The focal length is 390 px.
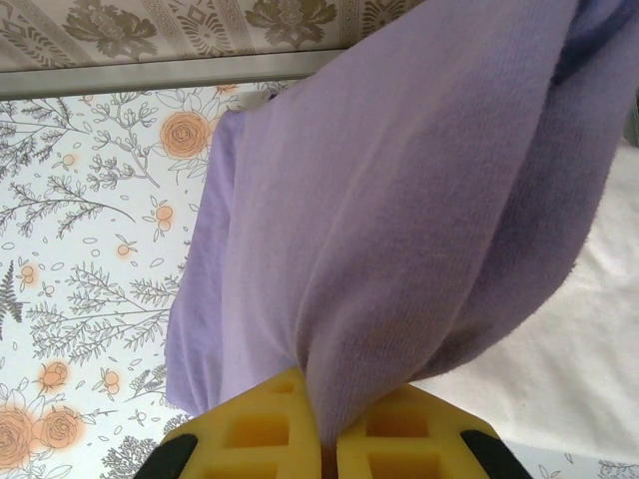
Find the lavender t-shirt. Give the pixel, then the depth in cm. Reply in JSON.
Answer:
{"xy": [399, 200], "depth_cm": 6.6}

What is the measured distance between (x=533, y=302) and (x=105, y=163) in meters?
0.33

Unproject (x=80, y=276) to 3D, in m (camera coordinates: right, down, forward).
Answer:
(-0.189, 0.029, 0.302)

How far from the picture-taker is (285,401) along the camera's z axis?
7.3 centimetres

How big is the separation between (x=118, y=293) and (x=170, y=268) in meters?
0.04

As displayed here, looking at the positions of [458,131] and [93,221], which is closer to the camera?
[458,131]

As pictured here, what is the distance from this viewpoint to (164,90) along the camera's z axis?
0.32m

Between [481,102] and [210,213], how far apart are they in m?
0.24

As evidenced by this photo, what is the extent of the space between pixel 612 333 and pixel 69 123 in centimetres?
43.8

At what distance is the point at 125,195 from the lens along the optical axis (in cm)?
30.8

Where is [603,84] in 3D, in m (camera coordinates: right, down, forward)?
(0.045, -0.025, 0.062)

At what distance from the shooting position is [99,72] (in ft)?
1.08

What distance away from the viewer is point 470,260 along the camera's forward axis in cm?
6.3

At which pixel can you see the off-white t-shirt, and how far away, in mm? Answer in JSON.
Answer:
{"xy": [569, 339], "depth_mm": 262}

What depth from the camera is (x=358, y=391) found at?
0.218 feet

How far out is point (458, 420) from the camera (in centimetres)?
6.6

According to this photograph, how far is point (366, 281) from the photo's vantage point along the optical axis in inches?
2.70

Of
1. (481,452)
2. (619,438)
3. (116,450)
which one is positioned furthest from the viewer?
(116,450)

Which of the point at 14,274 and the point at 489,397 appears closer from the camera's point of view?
the point at 489,397
